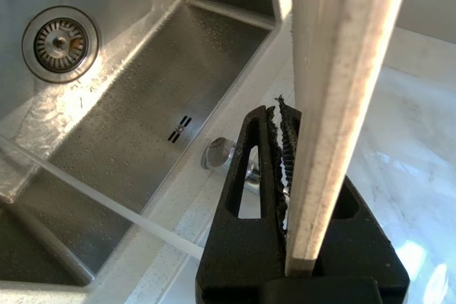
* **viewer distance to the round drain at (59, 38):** 49 centimeters
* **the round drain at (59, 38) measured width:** 11 centimeters
